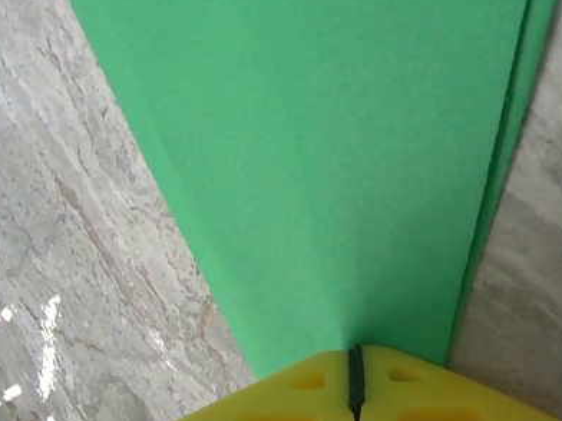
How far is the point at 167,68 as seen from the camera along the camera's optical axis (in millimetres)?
103

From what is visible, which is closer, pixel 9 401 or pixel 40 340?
pixel 40 340

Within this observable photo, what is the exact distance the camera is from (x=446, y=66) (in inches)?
2.57

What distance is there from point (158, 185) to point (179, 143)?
1.5 centimetres

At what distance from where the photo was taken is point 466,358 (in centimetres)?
8.1

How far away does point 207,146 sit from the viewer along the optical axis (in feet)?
0.34

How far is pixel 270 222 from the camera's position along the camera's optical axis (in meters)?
0.10

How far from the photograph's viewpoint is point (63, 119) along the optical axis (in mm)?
139

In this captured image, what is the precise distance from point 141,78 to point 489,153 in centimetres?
7.1

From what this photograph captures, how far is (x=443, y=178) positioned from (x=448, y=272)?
0.01 metres

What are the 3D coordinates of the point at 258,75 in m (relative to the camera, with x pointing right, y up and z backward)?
(-0.003, 0.021, -0.087)

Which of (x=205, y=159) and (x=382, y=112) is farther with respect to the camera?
(x=205, y=159)

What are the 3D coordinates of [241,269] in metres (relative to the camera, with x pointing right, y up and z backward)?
(-0.007, -0.011, -0.108)

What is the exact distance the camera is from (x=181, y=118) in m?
0.10

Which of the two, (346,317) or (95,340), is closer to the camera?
(346,317)

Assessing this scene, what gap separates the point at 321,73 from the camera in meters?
0.08

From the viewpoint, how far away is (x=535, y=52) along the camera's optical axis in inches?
2.34

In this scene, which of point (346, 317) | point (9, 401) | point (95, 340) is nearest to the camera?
point (346, 317)

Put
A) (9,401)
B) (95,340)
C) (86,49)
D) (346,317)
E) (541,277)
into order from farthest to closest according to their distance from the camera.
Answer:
(9,401) > (95,340) > (86,49) > (346,317) > (541,277)

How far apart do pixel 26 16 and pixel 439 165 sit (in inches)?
4.37

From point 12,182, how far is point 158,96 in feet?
0.27

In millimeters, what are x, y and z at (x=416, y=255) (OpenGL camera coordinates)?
(19, -6, -79)

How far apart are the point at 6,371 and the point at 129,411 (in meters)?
0.09
